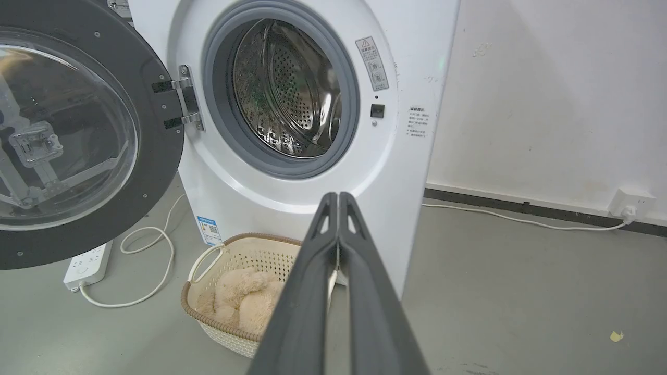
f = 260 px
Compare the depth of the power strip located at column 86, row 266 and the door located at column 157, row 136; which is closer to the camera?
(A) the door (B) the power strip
A

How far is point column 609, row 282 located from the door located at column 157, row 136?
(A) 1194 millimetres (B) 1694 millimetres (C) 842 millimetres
A

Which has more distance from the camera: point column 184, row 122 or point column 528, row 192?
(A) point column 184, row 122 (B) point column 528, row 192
B

